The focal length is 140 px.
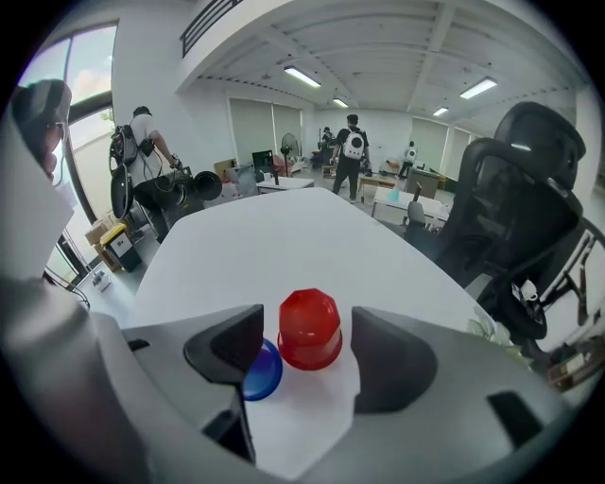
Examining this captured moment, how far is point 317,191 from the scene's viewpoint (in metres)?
0.549

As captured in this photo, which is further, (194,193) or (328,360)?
(194,193)

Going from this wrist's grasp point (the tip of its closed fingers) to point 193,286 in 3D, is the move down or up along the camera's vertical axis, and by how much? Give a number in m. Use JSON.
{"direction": "down", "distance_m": 0.034}

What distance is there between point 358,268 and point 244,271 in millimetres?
200

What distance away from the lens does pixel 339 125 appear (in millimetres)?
4628

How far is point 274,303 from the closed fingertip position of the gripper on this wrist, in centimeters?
10.0

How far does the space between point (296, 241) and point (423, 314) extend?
261 millimetres

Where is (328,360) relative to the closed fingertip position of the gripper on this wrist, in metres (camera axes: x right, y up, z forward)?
(0.029, -0.075, 0.014)

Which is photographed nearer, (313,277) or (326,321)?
(326,321)

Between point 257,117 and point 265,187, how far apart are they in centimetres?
343.1

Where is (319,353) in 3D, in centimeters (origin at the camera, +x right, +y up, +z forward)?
(1.0, -9.7, 10.0)

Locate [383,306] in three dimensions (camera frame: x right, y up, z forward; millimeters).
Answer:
(107, -97, 175)

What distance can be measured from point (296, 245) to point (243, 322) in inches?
8.87

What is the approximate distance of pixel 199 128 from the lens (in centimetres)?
208.1

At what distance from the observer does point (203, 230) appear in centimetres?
35.3

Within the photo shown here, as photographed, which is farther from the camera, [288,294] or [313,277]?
[313,277]

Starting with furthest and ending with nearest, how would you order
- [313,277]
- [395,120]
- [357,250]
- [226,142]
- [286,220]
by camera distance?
[395,120] > [226,142] > [286,220] > [357,250] > [313,277]

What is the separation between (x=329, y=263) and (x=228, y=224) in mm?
303

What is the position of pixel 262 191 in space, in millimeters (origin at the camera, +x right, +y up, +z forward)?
(-556, 576, 1665)

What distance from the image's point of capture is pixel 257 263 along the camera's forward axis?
25.3cm

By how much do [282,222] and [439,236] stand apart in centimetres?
56.1

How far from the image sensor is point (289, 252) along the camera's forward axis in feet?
0.898

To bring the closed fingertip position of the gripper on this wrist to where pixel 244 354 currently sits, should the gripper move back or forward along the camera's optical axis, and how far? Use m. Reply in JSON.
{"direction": "back", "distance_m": 0.043}

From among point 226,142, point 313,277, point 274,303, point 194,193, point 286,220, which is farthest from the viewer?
point 226,142

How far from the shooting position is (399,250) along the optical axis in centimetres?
26.4

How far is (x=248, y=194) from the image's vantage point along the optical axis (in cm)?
308.4

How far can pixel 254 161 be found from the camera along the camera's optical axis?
3308mm
